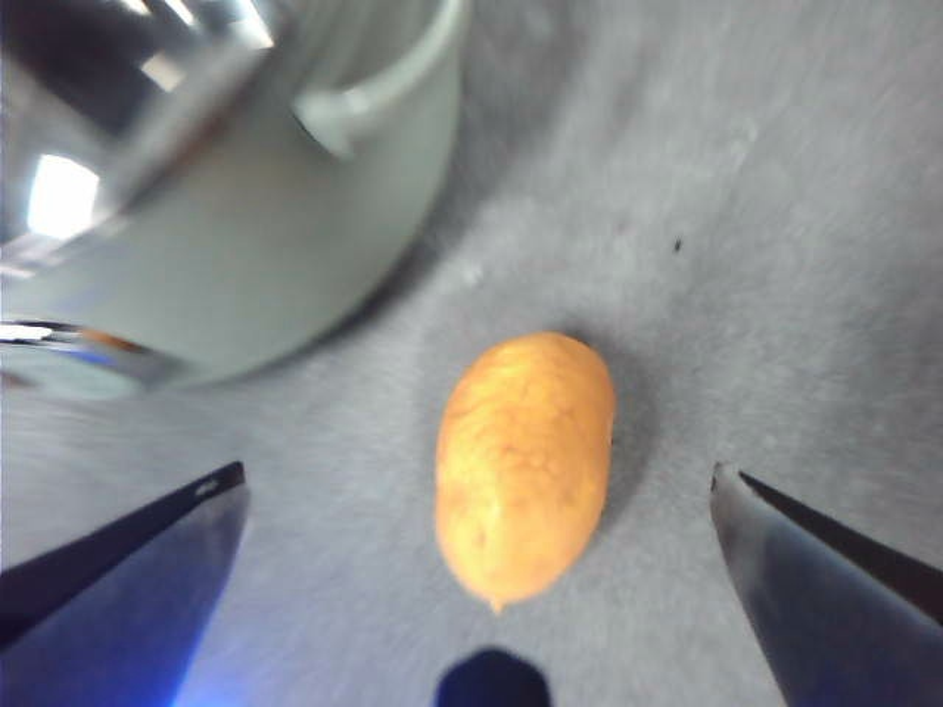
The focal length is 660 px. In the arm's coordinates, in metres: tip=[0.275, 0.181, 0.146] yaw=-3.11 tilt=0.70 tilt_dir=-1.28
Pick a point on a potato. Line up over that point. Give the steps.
Potato: at (523, 461)
Where the gripper would land: (526, 504)
Offset right in the image ≈ -0.001 m
Offset up in the image ≈ 0.012 m
Image right, in the arm's axes = (cos(yaw), sin(yaw)) = (cos(-3.11), sin(-3.11)) = (-1.000, -0.032)
Image up, in the arm's axes = (-sin(yaw), cos(yaw)) = (0.032, -1.000)
Move = offset right × image right + offset up × image up = -0.001 × (-1.000, -0.032) + 0.012 × (0.032, -1.000) = (0.001, -0.012) m
New position = tip + move = (0.275, 0.181) + (0.001, -0.012) = (0.276, 0.169) m
Length of the move = √(0.001² + (-0.012)²) = 0.012 m
Lined up before moving (within 0.02 m)? 0.012 < 0.02, so yes
